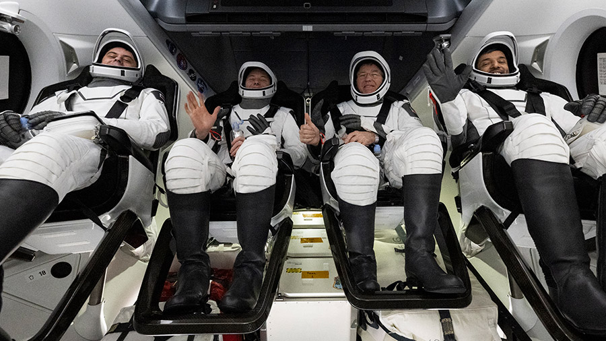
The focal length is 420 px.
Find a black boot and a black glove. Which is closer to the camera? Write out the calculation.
Black boot: at (251, 250), depth ≈ 161.4 cm
Black glove: at (444, 75), depth ≈ 178.2 cm
Compare the depths: 161.4 < 178.2
Closer to the camera: black boot
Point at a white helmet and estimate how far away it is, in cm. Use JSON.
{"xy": [510, 54], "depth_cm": 225.4}
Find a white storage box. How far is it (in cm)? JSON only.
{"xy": [310, 278], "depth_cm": 214.3}
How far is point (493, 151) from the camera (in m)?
1.702
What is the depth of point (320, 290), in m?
2.048
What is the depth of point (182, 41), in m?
2.764
